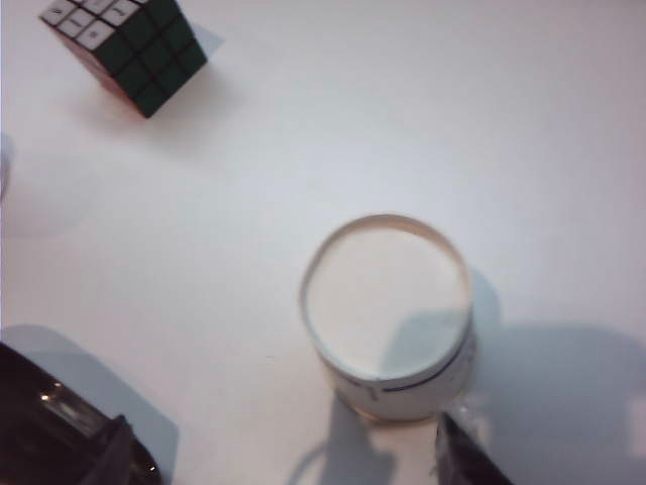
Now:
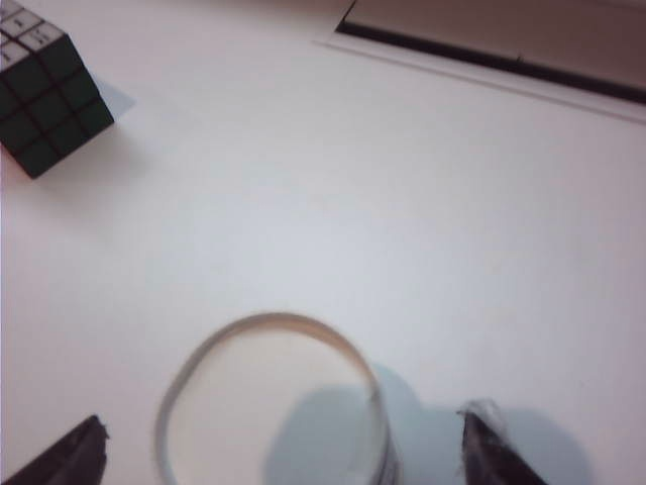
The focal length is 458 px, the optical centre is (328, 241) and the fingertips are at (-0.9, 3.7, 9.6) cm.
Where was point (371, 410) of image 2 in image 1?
[459, 284]
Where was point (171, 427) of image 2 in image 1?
[310, 299]
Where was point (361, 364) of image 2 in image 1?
[450, 250]
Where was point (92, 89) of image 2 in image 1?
[188, 32]
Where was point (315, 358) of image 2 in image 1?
[413, 248]
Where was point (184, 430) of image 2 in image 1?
[320, 301]
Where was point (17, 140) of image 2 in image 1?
[133, 85]
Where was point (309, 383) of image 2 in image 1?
[410, 266]
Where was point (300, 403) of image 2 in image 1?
[404, 281]
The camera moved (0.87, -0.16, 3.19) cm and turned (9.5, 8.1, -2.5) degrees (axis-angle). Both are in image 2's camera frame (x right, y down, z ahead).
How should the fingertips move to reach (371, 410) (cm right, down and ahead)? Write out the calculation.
In image 1: (459, 284)
Lens distortion: small
With the camera's turn undone = (459, 284) rotated by (-9.5, -8.1, 2.5) degrees = (390, 365)
Parallax in y = 365 - 410 = -45 px
Pixels from centre = 365 - 241 = 124 px
Depth = (focal length * move down - pixels from centre * move ahead) / parallax = (458 * (-0.16) - 124 * 3.19) / (-45) = (-73.28 - 395.56) / (-45) = -468.84 / (-45) = 10.4 cm
Right of the camera = (x - centre x) * depth / focal length = (371 - 328) * 10.4 / 458 = 1.0 cm
Down from the camera = (y - centre y) * depth / focal length = (410 - 241) * 10.4 / 458 = 3.8 cm
Offset = (right, down, depth) - fingertips = (1.0, 3.8, 10.4) - (-0.9, 3.7, 9.6) = (1.9, 0.1, 0.8) cm
Between the fingers? maybe
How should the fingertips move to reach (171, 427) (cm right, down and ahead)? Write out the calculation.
In image 1: (310, 299)
Lens distortion: small
With the camera's turn undone = (310, 299) rotated by (-9.5, -8.1, 2.5) degrees = (238, 378)
Parallax in x = 238 - 171 = 67 px
Pixels from centre = 238 - 328 = -90 px
Depth = (focal length * move right - pixels from centre * move ahead) / parallax = (458 * 0.87 - (-90) * 3.19) / 67 = (398.46 - (-287.1)) / 67 = 685.56 / 67 = 10.2 cm
Right of the camera = (x - centre x) * depth / focal length = (171 - 328) * 10.2 / 458 = -3.5 cm
Down from the camera = (y - centre y) * depth / focal length = (427 - 241) * 10.2 / 458 = 4.1 cm
Offset = (right, down, depth) - fingertips = (-3.5, 4.1, 10.2) - (-0.9, 3.7, 9.6) = (-2.6, 0.4, 0.6) cm
Between the fingers? maybe
